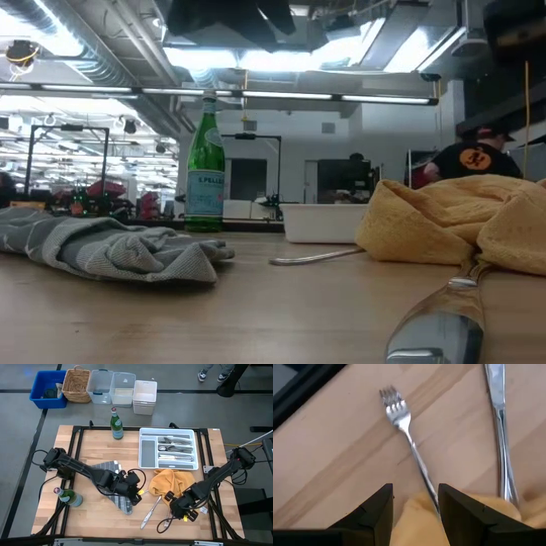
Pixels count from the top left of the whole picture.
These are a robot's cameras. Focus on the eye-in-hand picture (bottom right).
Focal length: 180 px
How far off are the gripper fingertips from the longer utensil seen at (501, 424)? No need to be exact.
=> The fingertips are 146 mm from the longer utensil seen at (501, 424).
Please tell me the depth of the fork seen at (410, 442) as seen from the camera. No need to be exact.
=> It's 201 mm away.
